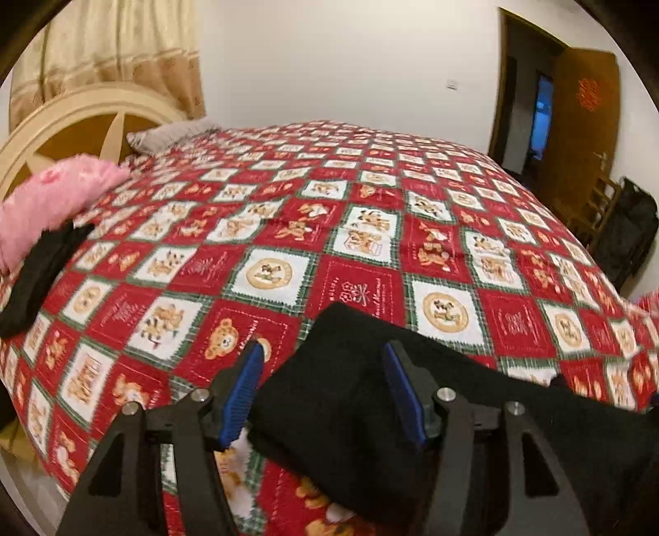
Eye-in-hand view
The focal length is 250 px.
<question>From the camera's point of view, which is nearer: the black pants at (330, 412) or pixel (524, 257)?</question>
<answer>For the black pants at (330, 412) versus pixel (524, 257), closer to the camera is the black pants at (330, 412).</answer>
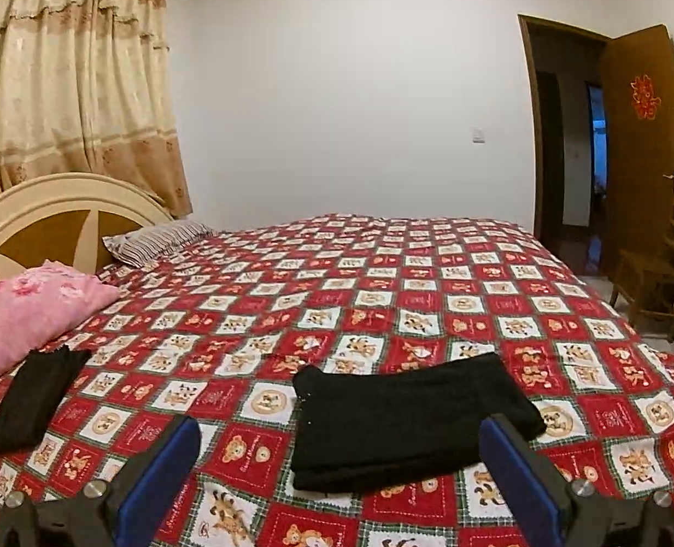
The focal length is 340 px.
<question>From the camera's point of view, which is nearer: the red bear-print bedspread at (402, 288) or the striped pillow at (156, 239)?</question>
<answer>For the red bear-print bedspread at (402, 288) versus the striped pillow at (156, 239), closer to the camera is the red bear-print bedspread.</answer>
